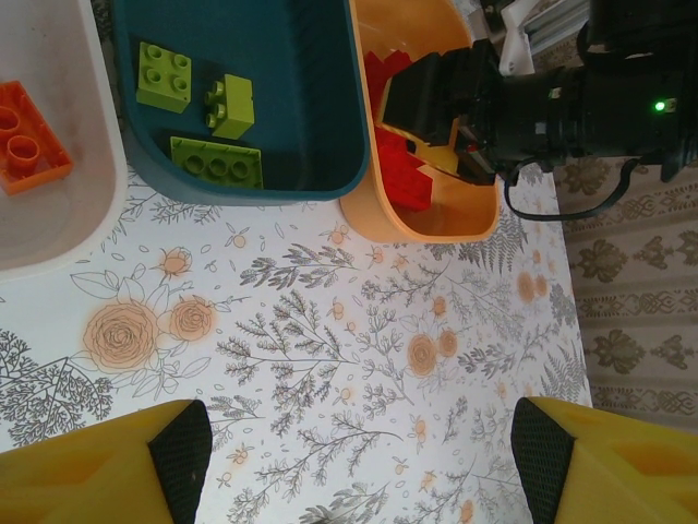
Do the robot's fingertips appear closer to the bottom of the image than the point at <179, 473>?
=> No.
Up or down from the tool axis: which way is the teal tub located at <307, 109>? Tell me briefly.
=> The gripper should go up.
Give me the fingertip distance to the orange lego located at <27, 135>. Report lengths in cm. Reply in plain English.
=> Distance from the fingertips to the orange lego located at <27, 135>: 23.5 centimeters.
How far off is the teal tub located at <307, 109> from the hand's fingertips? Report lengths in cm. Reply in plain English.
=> Distance from the fingertips to the teal tub located at <307, 109>: 30.9 centimeters.
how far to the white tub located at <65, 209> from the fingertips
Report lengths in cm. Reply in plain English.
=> Straight-line range from the fingertips to the white tub located at <65, 209>: 22.9 centimeters.
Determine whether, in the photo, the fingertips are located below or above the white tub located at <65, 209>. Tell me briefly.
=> In the photo, the fingertips are below the white tub located at <65, 209>.
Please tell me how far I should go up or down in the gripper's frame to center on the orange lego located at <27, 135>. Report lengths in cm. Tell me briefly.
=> The gripper should go 3.6 centimeters up.
